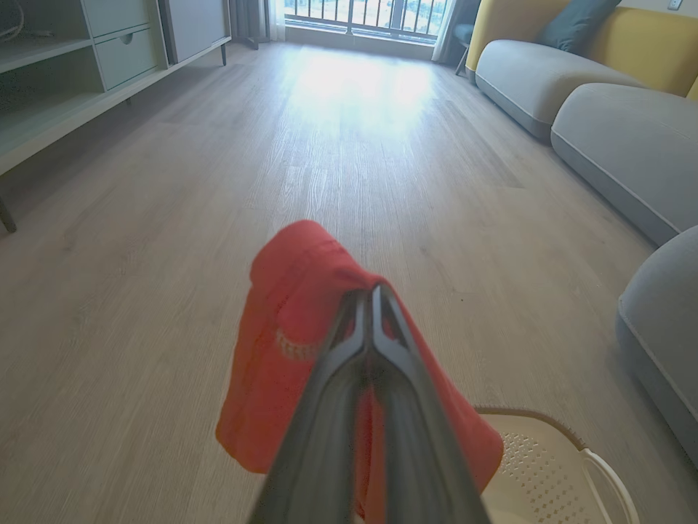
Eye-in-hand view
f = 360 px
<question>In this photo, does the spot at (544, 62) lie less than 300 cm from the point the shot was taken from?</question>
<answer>yes</answer>
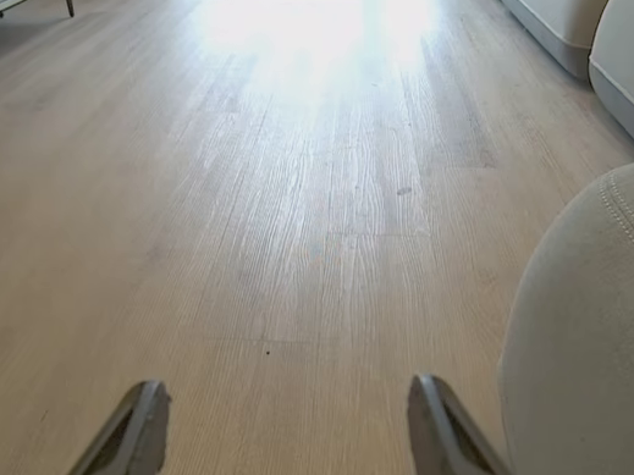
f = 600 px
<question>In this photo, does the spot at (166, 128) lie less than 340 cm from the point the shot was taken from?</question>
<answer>yes</answer>
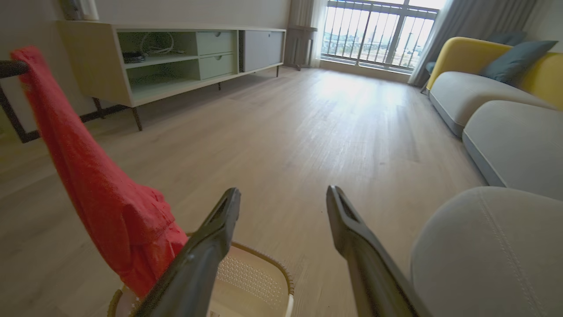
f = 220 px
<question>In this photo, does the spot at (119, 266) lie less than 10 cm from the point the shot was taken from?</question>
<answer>no</answer>
